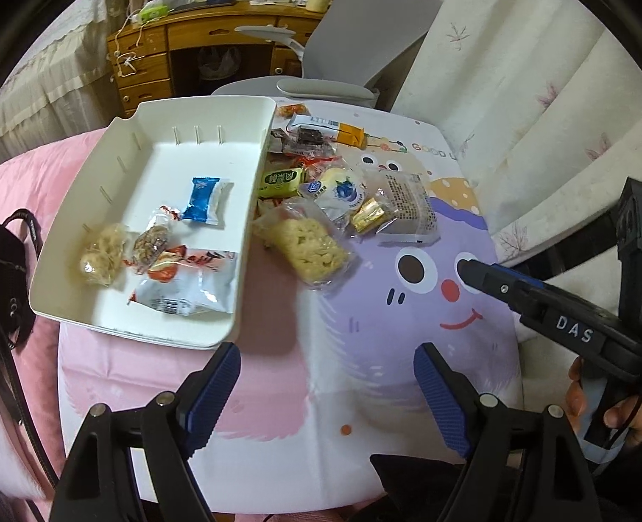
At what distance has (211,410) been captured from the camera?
0.248 ft

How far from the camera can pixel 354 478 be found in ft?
0.687

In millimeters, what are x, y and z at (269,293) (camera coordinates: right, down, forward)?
(-57, 36, 283)

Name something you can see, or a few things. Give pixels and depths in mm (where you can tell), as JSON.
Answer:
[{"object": "blue-and-white packet", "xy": [204, 201], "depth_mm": 289}, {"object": "dark-wrapped snack", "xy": [308, 138], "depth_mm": 374}, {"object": "orange-and-white packet", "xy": [344, 131], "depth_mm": 402}, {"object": "green packet", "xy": [280, 181], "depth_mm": 318}, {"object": "blueberry", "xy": [344, 192], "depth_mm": 314}, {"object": "clear-wrapped puffed rice cake", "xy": [311, 244]}]

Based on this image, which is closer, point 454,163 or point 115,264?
point 115,264

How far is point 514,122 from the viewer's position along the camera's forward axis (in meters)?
0.301

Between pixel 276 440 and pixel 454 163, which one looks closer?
pixel 276 440

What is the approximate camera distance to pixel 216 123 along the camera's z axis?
1.090 feet

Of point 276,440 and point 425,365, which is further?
point 276,440

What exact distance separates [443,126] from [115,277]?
2.271ft

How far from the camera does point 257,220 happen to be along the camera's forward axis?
0.892 feet

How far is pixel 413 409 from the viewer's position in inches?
10.02

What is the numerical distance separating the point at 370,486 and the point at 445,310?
0.800 feet

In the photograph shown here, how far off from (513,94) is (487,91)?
0.098 m

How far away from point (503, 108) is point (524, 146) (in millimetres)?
106

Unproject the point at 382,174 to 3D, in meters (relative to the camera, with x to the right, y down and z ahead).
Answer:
(0.082, -0.118, 0.333)

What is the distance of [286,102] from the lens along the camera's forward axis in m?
0.450

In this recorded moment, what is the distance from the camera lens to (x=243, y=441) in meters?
0.210
